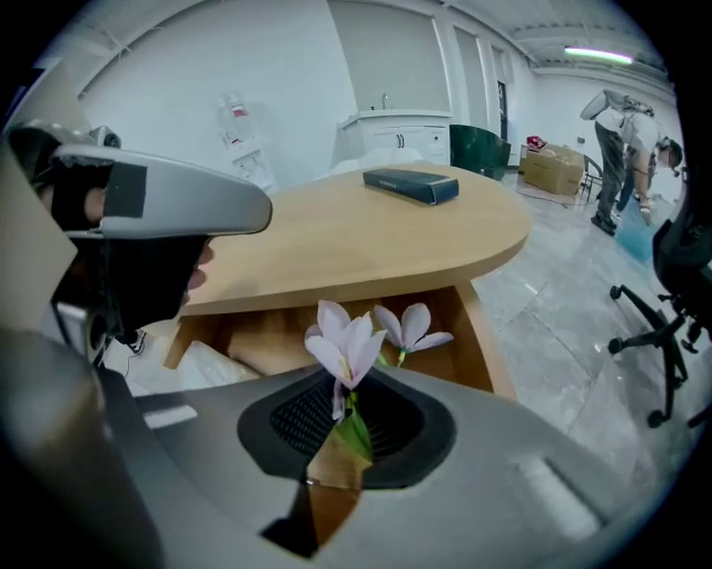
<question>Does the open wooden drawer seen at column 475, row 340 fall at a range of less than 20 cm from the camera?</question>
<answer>yes</answer>
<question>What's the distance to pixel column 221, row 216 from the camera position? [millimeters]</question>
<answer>62 mm</answer>
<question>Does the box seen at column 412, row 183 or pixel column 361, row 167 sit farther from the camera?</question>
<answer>pixel column 361, row 167</answer>
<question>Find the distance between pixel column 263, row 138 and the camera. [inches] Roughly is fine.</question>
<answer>44 in</answer>
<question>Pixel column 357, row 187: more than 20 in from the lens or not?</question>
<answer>no</answer>
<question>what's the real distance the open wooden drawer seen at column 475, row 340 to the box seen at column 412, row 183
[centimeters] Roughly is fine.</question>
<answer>16 cm</answer>
